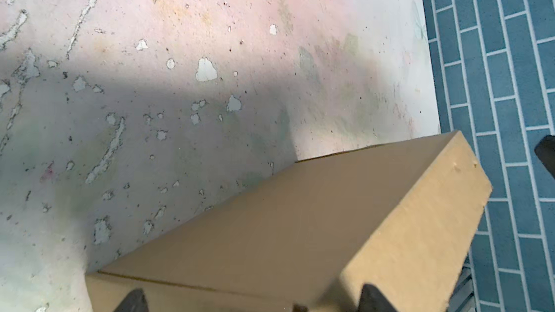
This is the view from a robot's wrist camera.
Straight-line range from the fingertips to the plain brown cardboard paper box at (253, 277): 0.021 meters.
